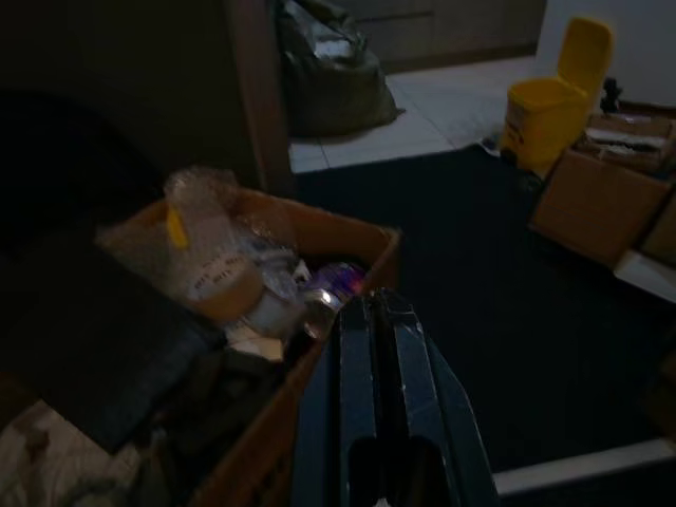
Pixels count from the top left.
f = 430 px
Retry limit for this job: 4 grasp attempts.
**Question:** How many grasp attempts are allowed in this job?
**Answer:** 4 grasp attempts

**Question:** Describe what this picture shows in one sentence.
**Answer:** A dim, cluttered room is seen past a dark gripper, with a cardboard box full of odds and ends on the left, a stuffed sack on pale tiles at the back, and a yellow bin and more boxes on the right.

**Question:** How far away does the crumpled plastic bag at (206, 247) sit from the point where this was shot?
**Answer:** roughly 53.0 cm

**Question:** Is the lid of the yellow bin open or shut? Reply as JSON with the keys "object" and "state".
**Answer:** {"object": "yellow bin lid", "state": "open"}

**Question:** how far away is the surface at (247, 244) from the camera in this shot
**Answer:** roughly 53.4 cm

